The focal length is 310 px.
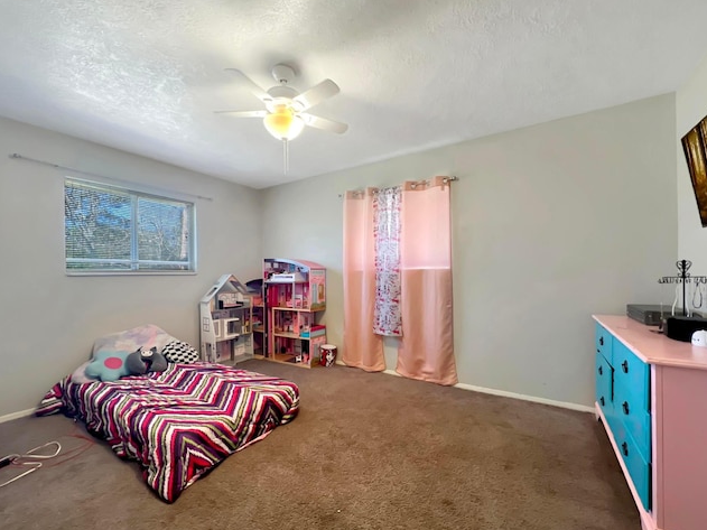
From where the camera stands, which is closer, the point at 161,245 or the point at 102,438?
the point at 102,438

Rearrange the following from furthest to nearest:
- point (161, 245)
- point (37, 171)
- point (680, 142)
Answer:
point (161, 245) → point (37, 171) → point (680, 142)

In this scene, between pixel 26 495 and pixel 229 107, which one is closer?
pixel 26 495

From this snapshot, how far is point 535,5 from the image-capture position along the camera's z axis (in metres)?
1.41

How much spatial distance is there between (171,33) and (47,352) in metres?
2.72

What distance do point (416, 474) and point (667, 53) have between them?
2.76 metres

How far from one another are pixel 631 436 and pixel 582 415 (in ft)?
3.51

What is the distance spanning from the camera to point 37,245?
2.52 m

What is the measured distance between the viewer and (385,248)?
3342mm

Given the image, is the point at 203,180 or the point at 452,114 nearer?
the point at 452,114

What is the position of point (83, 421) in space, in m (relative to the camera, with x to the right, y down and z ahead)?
(-2.05, 1.19, 2.32)

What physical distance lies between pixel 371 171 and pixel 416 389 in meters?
2.37

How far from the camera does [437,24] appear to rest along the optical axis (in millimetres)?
1518

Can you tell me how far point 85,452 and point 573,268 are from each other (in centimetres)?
370

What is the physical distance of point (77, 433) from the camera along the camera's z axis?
2.18 metres

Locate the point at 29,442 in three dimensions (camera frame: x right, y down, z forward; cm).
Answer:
(-217, 119, 205)

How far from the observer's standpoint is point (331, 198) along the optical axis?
12.6ft

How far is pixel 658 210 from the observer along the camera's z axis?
2.19 metres

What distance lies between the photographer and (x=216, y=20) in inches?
58.5

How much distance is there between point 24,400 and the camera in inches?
96.2

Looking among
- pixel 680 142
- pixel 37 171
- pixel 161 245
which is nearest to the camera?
pixel 680 142

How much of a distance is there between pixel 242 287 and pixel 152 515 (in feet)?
8.92

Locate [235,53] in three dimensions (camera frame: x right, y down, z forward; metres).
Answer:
(-0.66, -1.18, 1.71)
